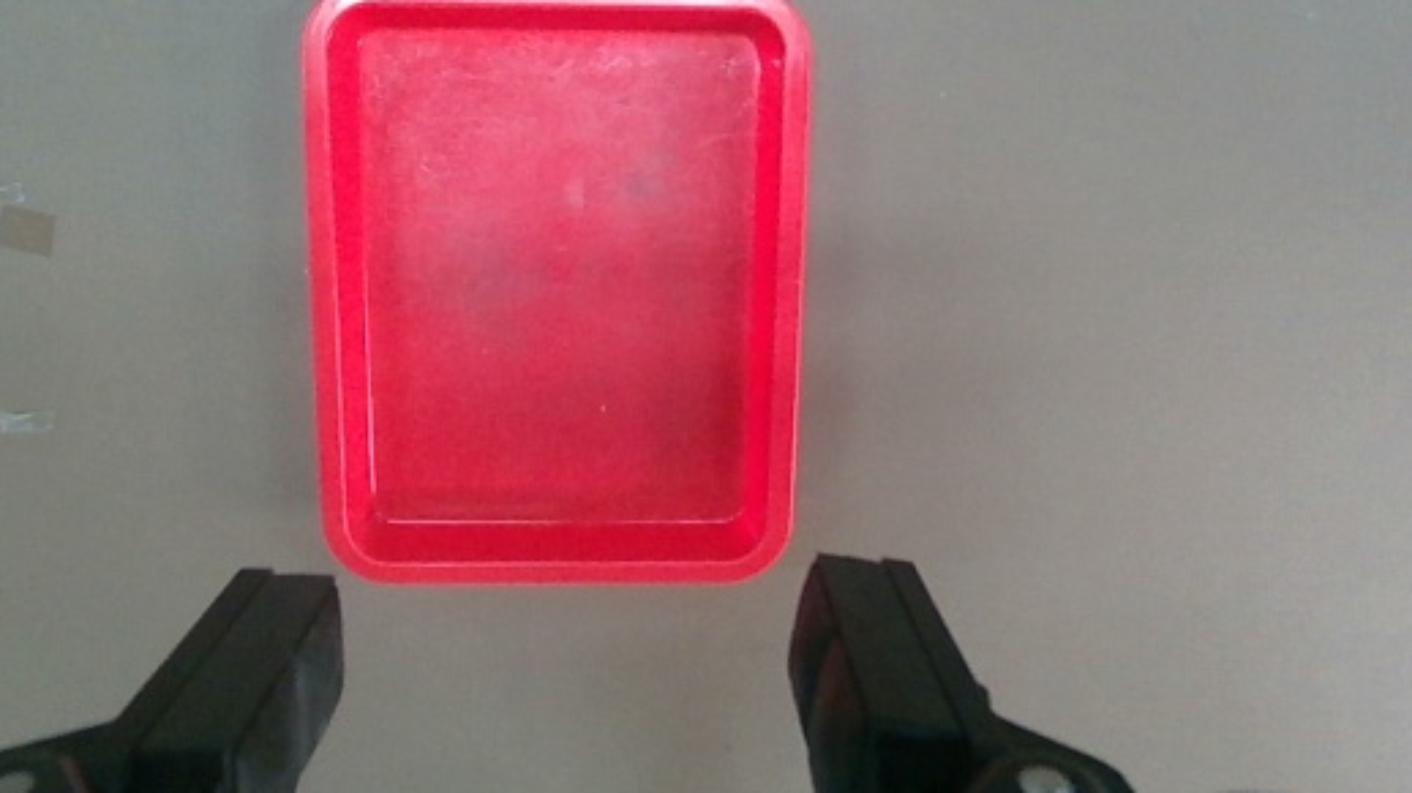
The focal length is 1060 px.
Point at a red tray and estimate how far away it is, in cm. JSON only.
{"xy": [560, 167], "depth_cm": 58.5}
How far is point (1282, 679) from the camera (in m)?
0.657
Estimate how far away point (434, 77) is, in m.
0.574
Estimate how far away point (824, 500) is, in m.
0.626
